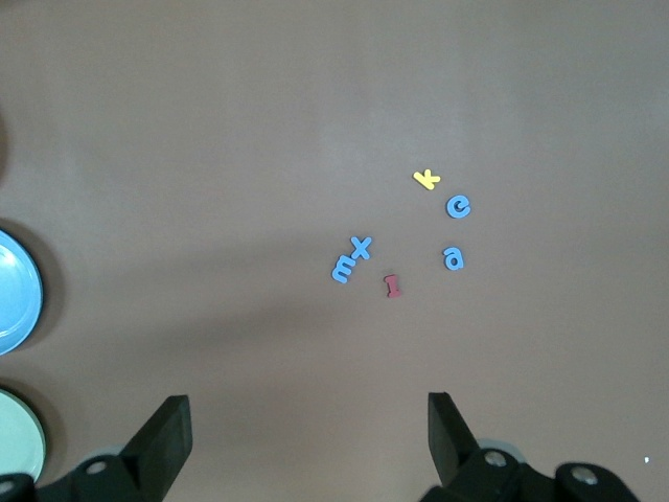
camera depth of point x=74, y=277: 57.0 centimetres
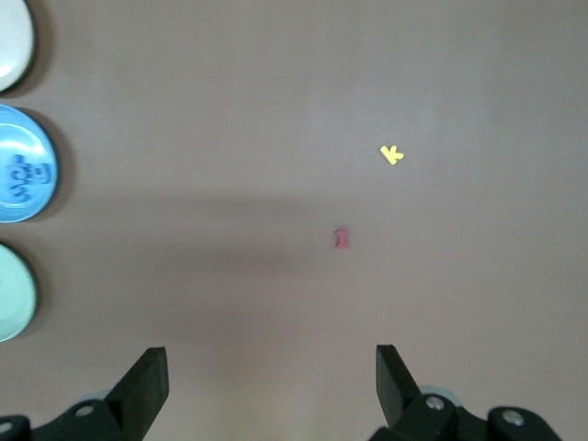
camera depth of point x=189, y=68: 55.7 centimetres
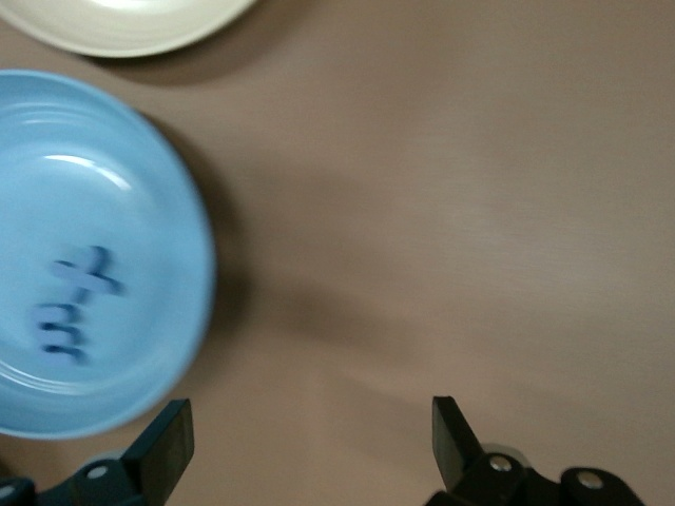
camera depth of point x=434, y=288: 22.4 centimetres
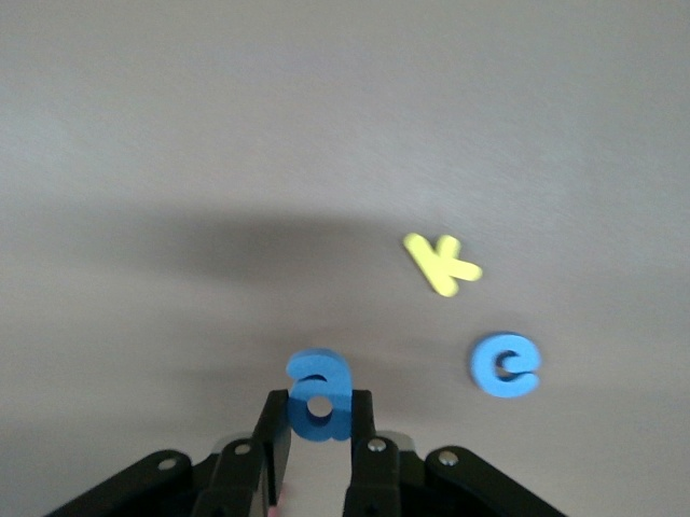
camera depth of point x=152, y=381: 21.0 centimetres
